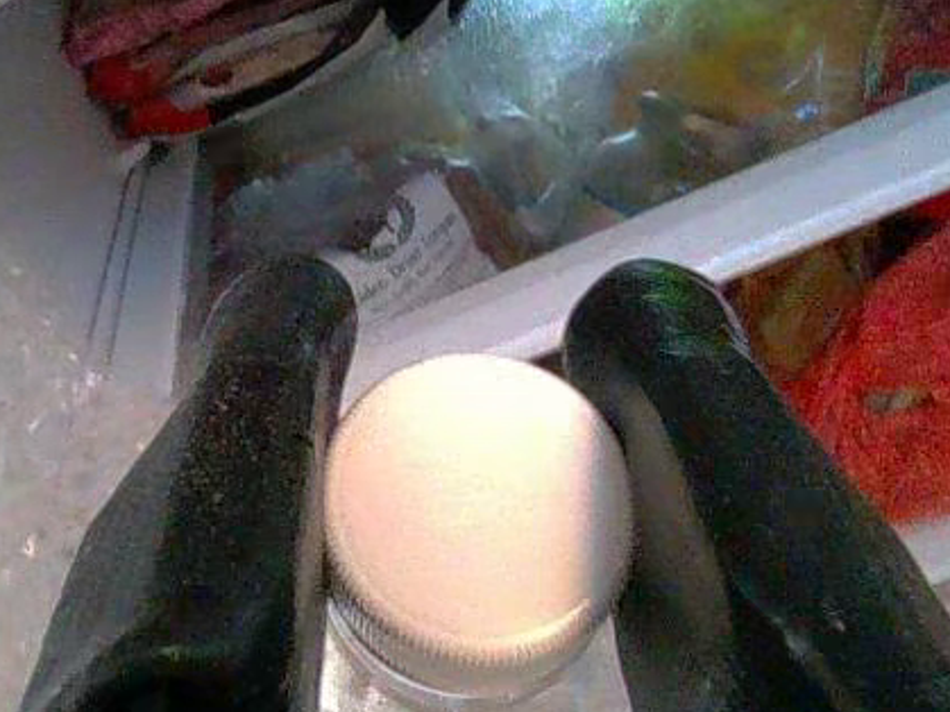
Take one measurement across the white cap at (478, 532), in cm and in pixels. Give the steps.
Physical size ≈ 2.9 cm
Endpoints: (478, 357), (478, 694)
Size in the image = 694 − 357 = 337 px
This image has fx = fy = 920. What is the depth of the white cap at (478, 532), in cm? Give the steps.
Depth = focal length × physical size ÷ size in the image = 920 × 2.9 ÷ 337 = 7.9 cm
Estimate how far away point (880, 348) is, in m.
0.384
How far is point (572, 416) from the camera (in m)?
0.083
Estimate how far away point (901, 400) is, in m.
0.380
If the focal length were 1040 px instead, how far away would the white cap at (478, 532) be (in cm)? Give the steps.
Depth = focal length × physical size ÷ size in the image = 1040 × 2.9 ÷ 337 = 8.9 cm
